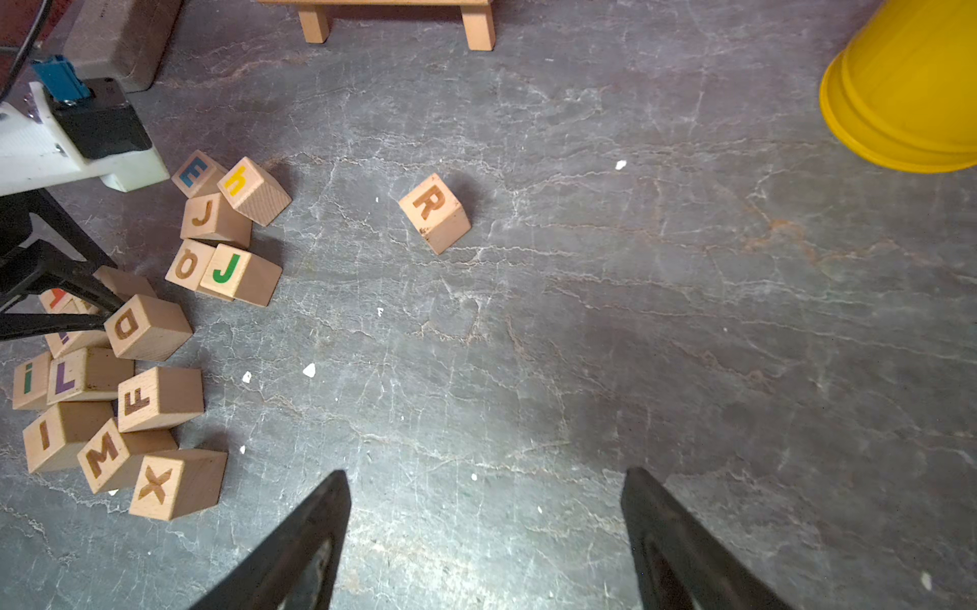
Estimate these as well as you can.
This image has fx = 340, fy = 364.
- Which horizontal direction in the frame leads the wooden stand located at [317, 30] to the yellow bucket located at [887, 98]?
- right
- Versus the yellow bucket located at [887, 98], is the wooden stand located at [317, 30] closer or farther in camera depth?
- farther
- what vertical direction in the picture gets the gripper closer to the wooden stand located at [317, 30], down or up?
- up
